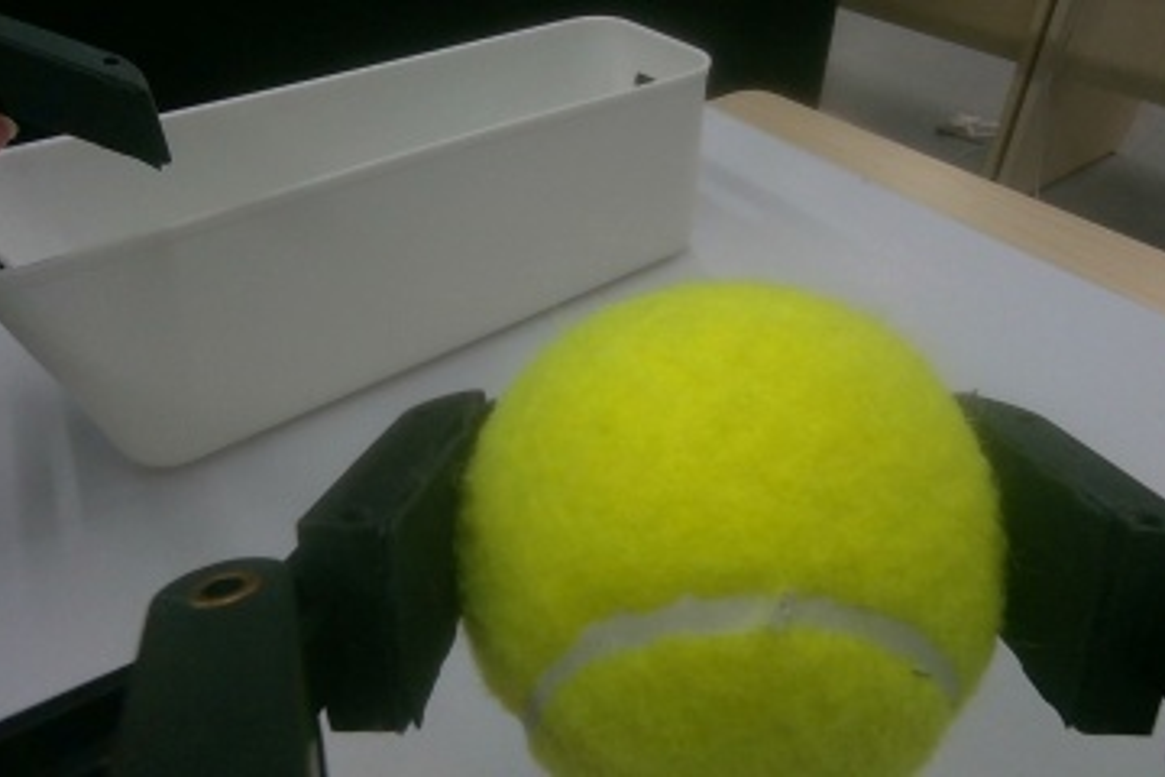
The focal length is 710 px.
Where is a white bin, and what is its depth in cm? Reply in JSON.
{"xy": [389, 202], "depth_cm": 25.0}
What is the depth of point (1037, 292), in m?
0.337
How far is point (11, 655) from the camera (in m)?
0.213
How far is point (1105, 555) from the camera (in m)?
0.068
